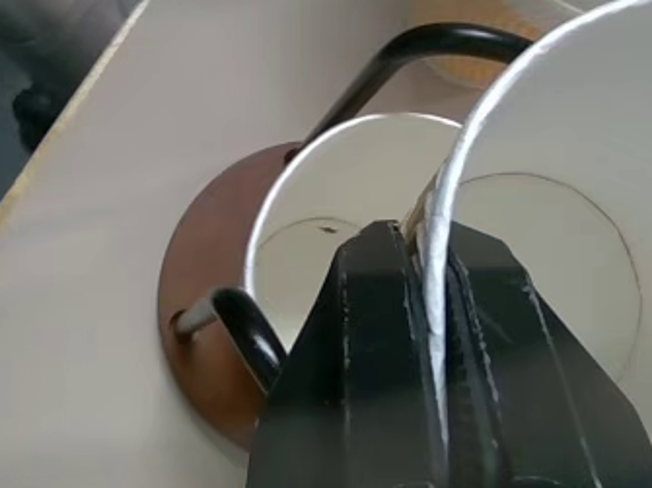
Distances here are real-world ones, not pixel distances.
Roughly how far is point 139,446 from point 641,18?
204 mm

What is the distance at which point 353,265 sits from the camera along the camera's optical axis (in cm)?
7.6

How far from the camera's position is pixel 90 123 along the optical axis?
25.1cm

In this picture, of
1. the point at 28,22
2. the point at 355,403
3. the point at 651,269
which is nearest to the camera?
the point at 355,403

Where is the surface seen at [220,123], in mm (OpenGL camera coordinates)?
(-36, 42, -263)

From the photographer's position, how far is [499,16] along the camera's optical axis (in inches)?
9.13

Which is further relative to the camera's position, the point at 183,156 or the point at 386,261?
the point at 183,156

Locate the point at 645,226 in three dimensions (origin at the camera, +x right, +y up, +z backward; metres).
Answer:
(0.058, 0.003, -0.139)

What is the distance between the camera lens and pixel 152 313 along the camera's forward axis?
0.247 metres

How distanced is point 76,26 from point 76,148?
252 mm

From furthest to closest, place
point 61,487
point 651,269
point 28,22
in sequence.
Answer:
point 28,22
point 61,487
point 651,269

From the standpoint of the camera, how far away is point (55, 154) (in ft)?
0.808

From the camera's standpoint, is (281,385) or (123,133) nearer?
(281,385)

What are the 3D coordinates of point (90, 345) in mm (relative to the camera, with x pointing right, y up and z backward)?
(-73, -31, -241)

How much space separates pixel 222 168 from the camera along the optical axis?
26.0cm

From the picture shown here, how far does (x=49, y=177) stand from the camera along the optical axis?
0.804 ft

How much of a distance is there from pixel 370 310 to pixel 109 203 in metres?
0.194

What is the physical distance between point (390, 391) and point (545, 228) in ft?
0.300

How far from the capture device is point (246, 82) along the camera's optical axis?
0.267 m

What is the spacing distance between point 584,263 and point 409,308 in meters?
0.089

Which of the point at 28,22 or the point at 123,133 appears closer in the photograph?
the point at 123,133

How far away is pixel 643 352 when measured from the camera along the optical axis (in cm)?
15.1

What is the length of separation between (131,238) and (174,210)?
0.054 ft
